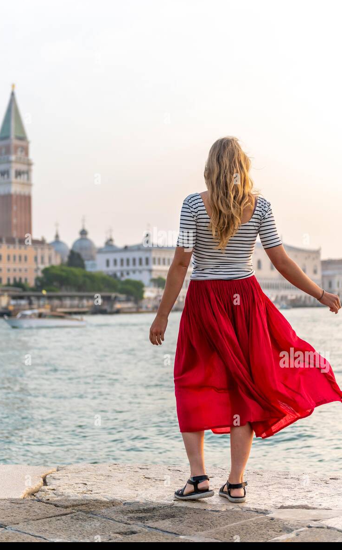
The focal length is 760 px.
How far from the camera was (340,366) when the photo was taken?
654 inches

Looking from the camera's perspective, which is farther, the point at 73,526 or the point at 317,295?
the point at 317,295

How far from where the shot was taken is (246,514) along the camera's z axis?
2.84 m

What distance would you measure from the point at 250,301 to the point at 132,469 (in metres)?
1.26

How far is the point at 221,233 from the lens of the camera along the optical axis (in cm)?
310

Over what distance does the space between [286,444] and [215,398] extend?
15.5 feet

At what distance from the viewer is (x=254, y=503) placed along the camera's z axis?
306 cm

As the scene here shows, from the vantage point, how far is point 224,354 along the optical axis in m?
3.09

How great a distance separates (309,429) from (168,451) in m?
1.95

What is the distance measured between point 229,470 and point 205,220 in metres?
1.41

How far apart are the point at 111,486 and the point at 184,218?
1290 mm

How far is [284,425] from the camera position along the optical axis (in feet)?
10.3

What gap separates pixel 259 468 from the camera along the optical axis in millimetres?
6479

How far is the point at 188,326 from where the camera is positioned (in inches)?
126

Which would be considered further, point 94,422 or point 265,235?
point 94,422

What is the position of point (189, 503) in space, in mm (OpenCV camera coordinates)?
(73, 912, 3072)

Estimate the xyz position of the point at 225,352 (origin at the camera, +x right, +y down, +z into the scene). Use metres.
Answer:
(0.22, 0.31, 3.09)

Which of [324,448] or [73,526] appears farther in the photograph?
[324,448]

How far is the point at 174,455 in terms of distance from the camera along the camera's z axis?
706cm

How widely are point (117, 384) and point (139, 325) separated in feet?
126

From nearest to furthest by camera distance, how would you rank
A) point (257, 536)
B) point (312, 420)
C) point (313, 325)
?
point (257, 536) < point (312, 420) < point (313, 325)

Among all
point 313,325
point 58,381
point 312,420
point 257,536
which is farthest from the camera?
point 313,325

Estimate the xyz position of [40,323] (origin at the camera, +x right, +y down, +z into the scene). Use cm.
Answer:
(-862, 317, 5037)
